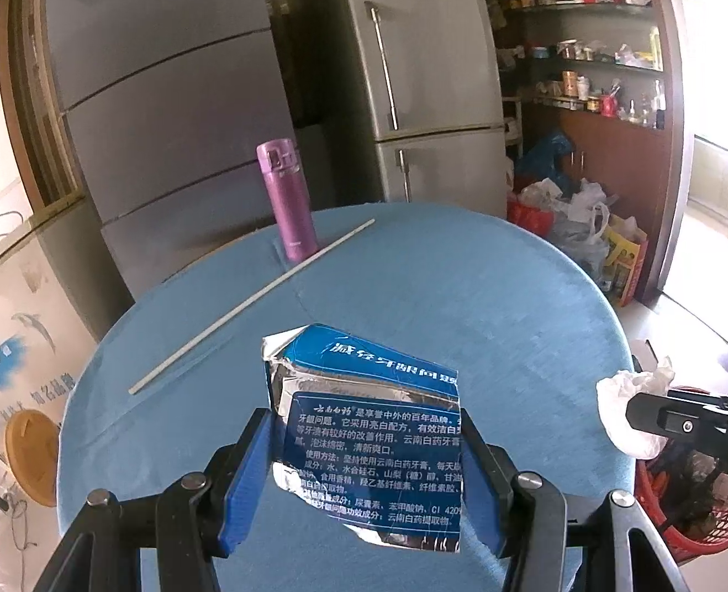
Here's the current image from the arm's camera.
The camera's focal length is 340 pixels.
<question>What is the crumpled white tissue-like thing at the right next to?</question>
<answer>It is next to the tip of a black clamp-like part, above a red basket.</answer>
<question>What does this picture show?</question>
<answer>A gripper holds a torn, printed package in a room with a covered table, a refrigerator and cluttered shelves.</answer>
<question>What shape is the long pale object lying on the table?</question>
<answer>It is a thin, straight stick.</answer>
<question>Estimate depth: the spot at pixel (97, 250).</question>
<answer>99.5 centimeters</answer>
<question>how far away is the torn blue box at pixel (367, 435) from the camera in this shot</question>
<answer>10.5 centimeters</answer>
<question>Looking at this photo, what's the depth of the blue desk at pixel (496, 308)?</question>
<answer>42.0 centimeters</answer>
